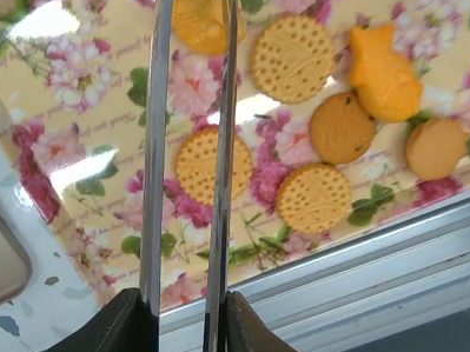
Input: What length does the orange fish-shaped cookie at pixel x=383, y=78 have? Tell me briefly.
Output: Maybe 5.9 cm.
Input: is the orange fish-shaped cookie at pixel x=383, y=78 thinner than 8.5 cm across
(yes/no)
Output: Yes.
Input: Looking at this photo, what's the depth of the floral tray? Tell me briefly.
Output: 25.8 cm.
